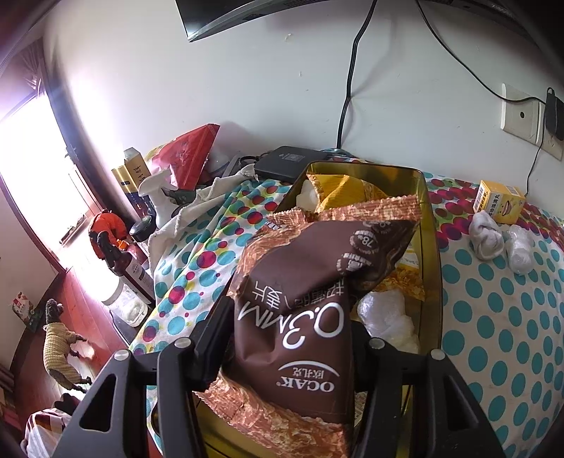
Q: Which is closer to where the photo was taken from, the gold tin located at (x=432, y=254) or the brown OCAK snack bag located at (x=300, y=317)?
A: The brown OCAK snack bag
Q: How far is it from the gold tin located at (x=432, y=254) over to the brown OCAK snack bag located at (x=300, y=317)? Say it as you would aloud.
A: Fourteen centimetres
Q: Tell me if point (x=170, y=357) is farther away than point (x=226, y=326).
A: No
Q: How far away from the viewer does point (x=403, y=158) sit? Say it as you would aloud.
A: Thirty-two centimetres
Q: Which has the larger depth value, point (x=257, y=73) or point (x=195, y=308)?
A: Point (x=257, y=73)
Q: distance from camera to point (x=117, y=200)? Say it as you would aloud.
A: One hundred forty-six centimetres
